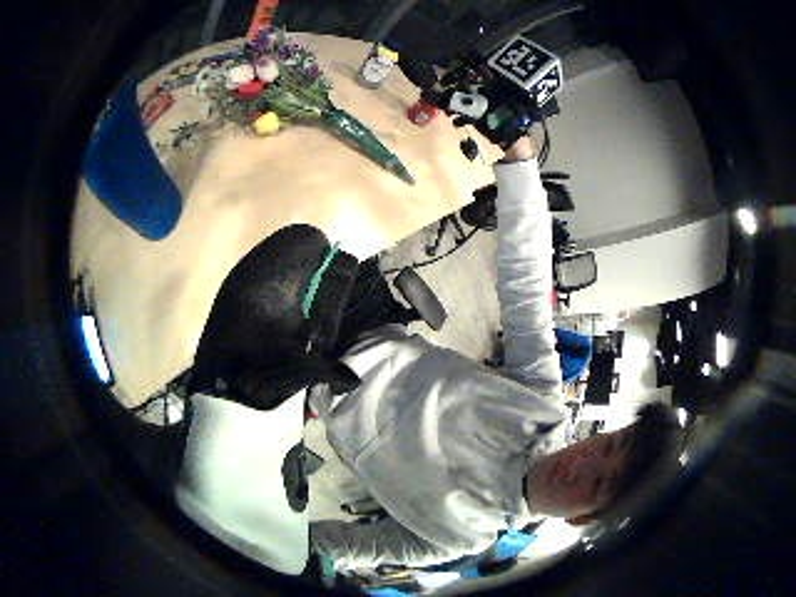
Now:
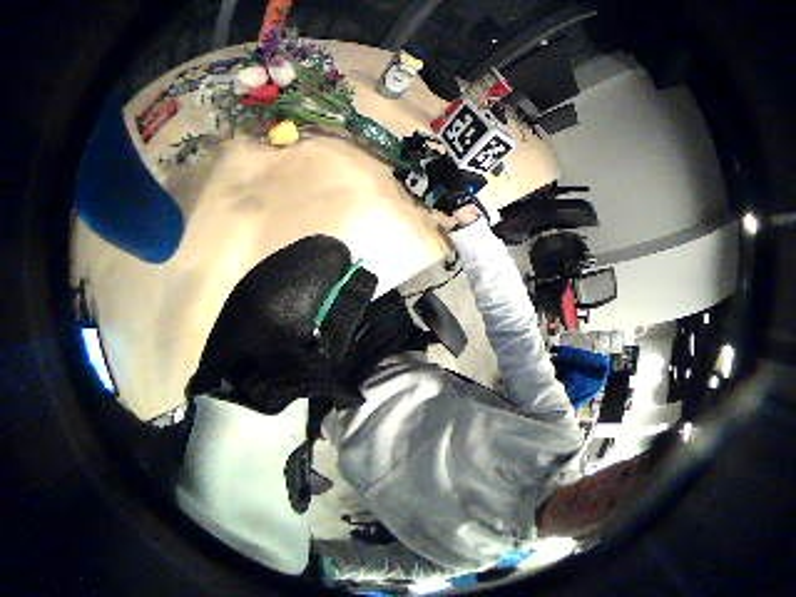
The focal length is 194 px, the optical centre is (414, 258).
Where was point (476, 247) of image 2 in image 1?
moved
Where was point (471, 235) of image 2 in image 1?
moved
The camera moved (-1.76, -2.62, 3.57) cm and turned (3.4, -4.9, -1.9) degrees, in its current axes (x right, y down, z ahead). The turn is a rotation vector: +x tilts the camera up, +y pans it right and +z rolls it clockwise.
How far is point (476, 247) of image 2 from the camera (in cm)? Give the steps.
In image 1: it moved, so can't triangulate
Depth ≈ 39.4 cm
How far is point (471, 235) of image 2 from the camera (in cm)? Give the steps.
In image 1: it moved, so can't triangulate
Depth ≈ 39.6 cm
